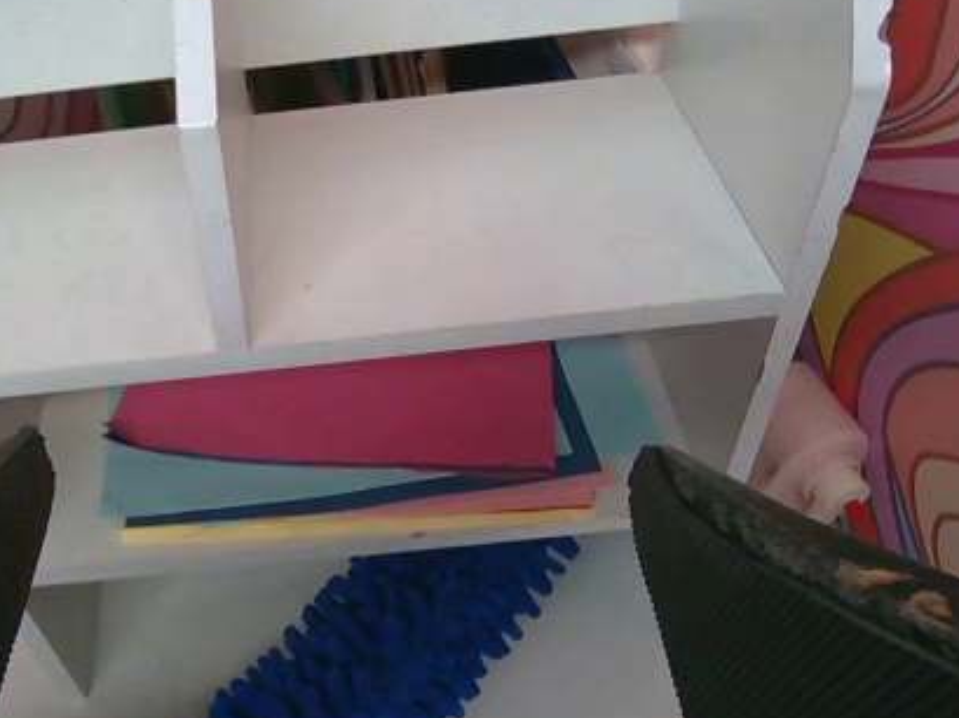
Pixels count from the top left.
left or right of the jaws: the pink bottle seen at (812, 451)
Right, I think.

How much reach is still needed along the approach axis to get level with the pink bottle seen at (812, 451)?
It's 7.7 in.

